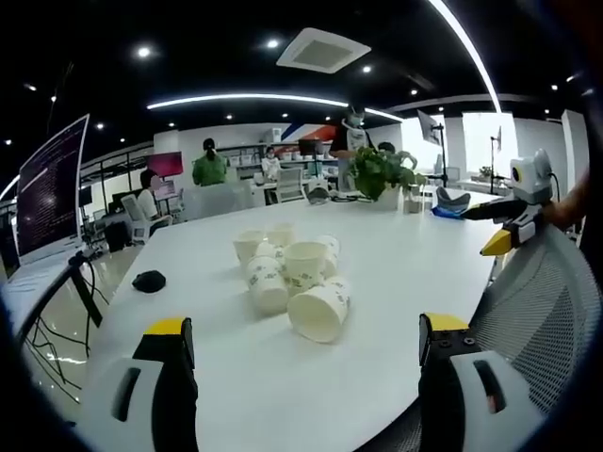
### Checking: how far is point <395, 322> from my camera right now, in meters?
Roughly 0.240 m.

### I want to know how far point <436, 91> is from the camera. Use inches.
Roughly 131.3 in.

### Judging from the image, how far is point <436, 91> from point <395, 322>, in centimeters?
Roughly 563.8 cm.

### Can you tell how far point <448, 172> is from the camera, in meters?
Roughly 3.869 m.

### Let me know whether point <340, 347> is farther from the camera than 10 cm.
Yep.

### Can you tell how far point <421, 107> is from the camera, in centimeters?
Roughly 426.9 cm.

